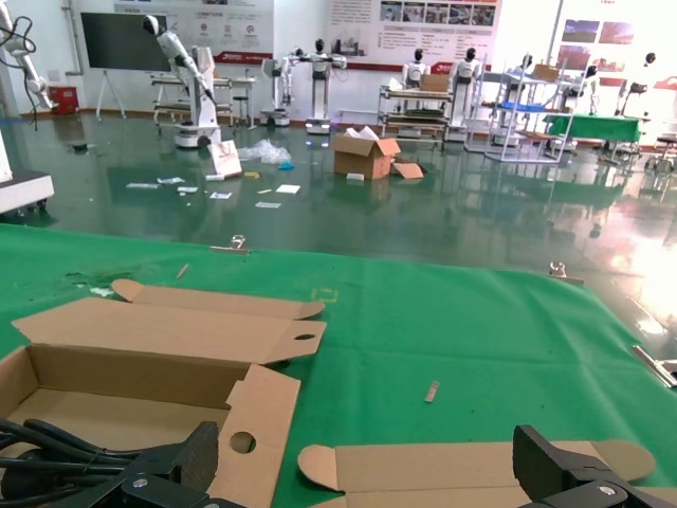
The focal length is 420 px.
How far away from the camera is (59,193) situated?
3.23 metres

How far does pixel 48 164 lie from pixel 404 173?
340.1 centimetres

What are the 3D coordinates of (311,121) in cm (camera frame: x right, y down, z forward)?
(-40.7, -188.8, 576.8)

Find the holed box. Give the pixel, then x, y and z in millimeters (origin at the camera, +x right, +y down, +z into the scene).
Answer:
(160, 350), at (-178, 93, 408)

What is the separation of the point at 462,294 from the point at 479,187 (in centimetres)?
360.8

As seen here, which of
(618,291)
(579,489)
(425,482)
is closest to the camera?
(579,489)

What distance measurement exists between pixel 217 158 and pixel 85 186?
3.603ft

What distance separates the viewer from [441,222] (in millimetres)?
3136

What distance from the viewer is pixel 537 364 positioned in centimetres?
49.9

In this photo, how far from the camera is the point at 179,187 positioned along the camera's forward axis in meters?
3.51

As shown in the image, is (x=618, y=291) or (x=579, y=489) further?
(x=618, y=291)

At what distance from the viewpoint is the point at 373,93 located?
18.307 ft

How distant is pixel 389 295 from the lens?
63.5 cm

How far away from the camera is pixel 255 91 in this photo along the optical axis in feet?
18.57

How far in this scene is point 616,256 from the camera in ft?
8.92

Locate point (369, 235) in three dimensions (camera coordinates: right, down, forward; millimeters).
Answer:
(200, -147, 2875)

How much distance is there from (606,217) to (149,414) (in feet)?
12.73

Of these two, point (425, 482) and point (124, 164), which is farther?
point (124, 164)

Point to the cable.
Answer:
(43, 442)
